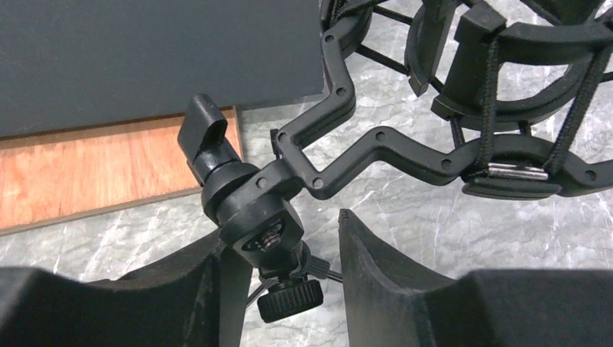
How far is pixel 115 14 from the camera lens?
216mm

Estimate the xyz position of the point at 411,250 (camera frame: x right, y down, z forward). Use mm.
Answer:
(82, 60, 257)

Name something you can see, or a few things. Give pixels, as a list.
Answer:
- mount (507, 106)

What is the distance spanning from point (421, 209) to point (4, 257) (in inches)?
13.32

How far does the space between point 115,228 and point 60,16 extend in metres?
0.158

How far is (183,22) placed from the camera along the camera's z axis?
0.735 ft

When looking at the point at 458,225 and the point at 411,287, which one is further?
the point at 458,225

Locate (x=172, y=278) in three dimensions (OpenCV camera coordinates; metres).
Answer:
(-0.028, 0.022, 0.069)

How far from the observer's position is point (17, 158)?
0.923ft

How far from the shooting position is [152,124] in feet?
0.942

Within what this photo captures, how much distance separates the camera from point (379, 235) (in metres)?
0.262

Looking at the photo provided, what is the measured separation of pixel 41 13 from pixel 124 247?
0.172m

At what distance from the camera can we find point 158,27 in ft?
0.739

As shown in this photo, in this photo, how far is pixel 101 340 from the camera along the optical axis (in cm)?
4.7

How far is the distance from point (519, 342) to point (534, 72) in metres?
0.358

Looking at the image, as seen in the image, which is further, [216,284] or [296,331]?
[296,331]

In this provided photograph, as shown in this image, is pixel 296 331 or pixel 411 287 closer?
pixel 411 287

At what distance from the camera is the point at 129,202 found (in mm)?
269
